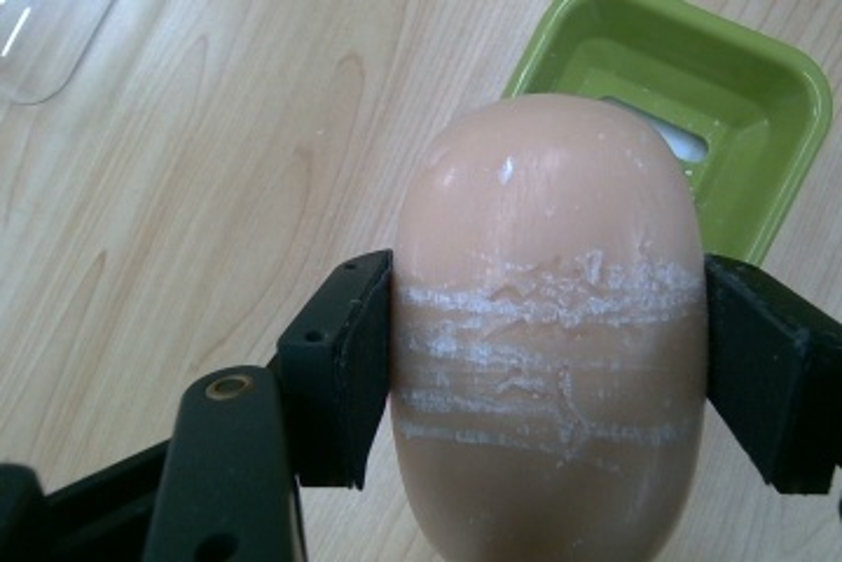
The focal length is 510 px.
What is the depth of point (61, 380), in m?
0.208
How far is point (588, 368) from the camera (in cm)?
7.4
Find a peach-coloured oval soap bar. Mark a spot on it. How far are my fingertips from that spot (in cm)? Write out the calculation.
Where the fingertips would meet: pixel (536, 290), depth ≈ 11.2 cm
Peach-coloured oval soap bar: pixel (550, 319), depth ≈ 7.4 cm
Ahead = object depth - fingertip depth = 7.4 - 11.2 = -3.8 cm
Right of the fingertips ≈ -0.1 cm
Down from the fingertips ≈ 0.4 cm
Straight-line distance = √(ahead² + right² + down²) = √((-3.8)² + (-0.1)² + 0.4²) = 3.8 cm
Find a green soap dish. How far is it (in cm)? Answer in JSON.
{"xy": [723, 87], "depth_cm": 17.5}
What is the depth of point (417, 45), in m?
0.199
